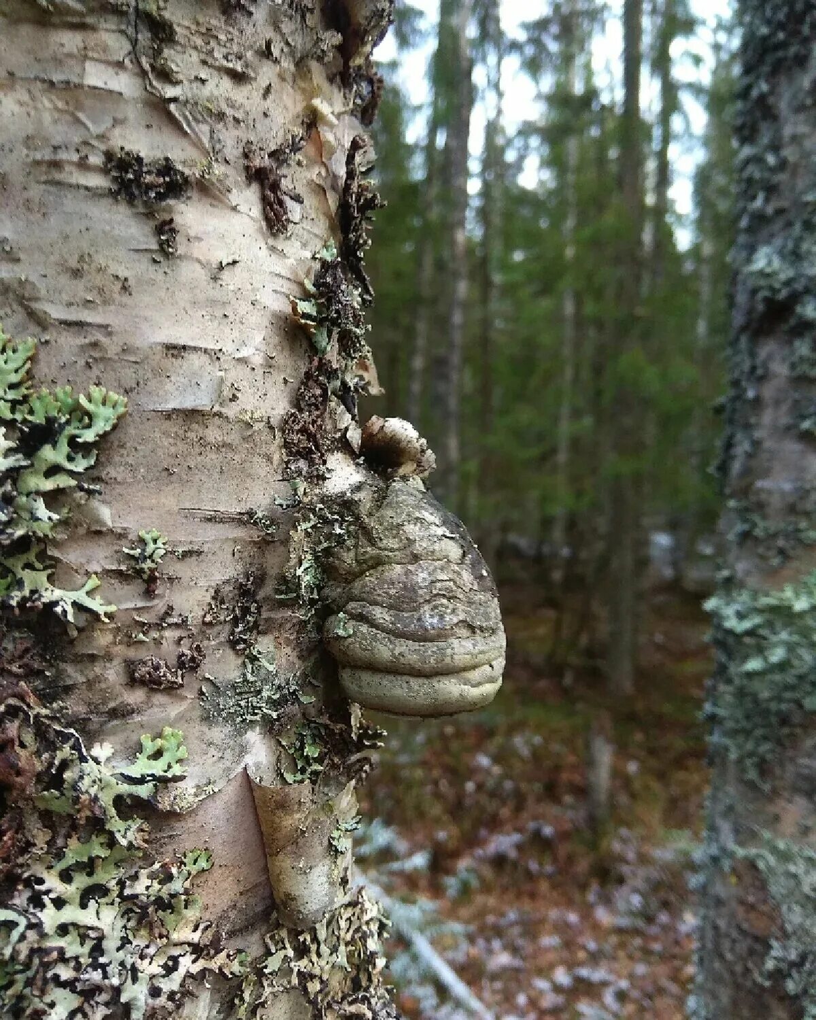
1. Set the gripper width for the polypore mushroom at (411, 605): how wide is it? No need to be exact.
6 cm.
2. Longest side of the polypore mushroom at (411, 605) — how long? No need to be exact.
11 cm.
3. What's the camera depth reading for the polypore mushroom at (411, 605)? No need to be exact.
33 cm.
